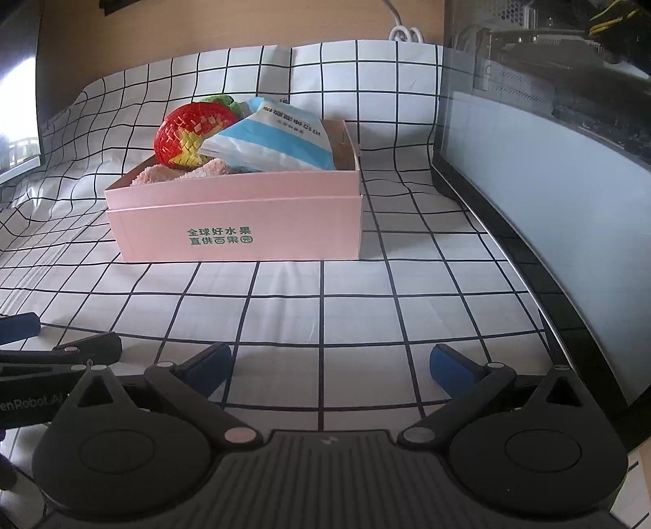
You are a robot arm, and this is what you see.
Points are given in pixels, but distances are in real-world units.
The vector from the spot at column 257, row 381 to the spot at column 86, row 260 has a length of 22.4 cm.
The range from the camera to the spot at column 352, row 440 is 5.5 cm.
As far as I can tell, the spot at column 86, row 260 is 23.4 cm from the camera.
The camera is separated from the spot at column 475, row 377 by 9.1 cm.
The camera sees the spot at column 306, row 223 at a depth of 20.7 cm.
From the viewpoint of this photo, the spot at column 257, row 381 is 15.2 cm away.
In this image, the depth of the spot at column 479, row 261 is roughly 23.1 cm.
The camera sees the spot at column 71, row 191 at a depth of 33.1 cm.
